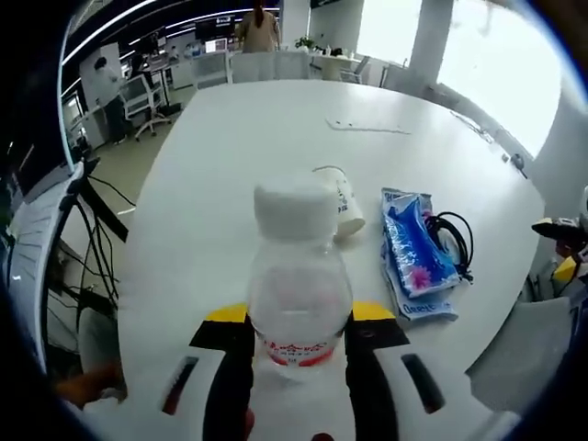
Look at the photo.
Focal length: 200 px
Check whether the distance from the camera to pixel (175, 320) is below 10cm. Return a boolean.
False
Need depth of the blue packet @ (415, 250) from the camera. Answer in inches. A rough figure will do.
8in.
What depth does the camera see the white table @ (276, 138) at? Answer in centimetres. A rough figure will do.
41cm.
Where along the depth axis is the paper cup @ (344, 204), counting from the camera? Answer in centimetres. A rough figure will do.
22cm.
